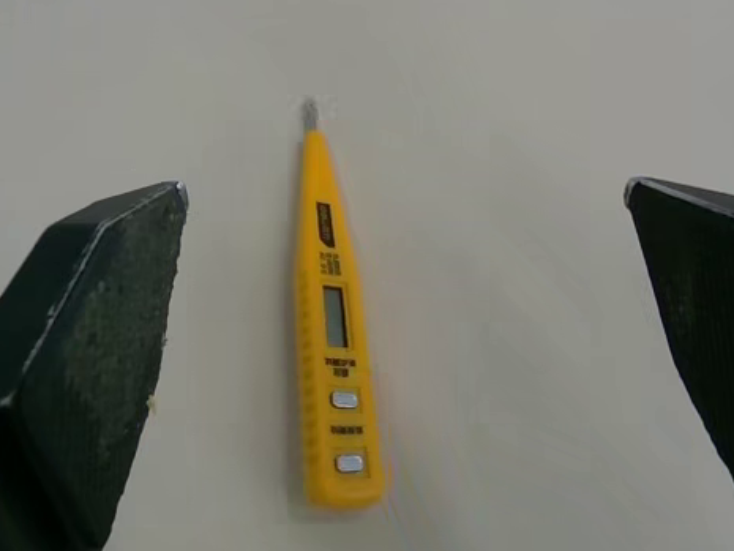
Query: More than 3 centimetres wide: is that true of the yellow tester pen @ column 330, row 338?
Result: No
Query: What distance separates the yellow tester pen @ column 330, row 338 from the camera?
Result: 16.3 centimetres or so.
